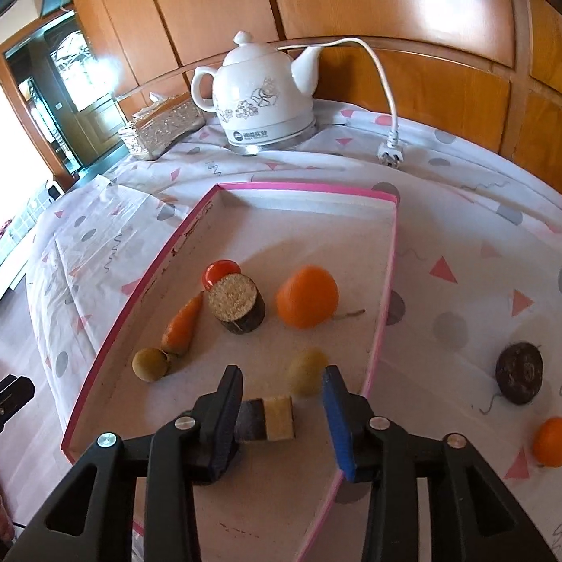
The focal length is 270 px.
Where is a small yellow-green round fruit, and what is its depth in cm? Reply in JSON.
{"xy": [307, 372], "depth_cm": 14.6}
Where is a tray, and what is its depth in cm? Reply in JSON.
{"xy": [341, 263], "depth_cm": 20.3}
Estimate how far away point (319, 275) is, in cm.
16.0
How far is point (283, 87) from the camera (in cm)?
26.7
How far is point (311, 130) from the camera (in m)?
0.342
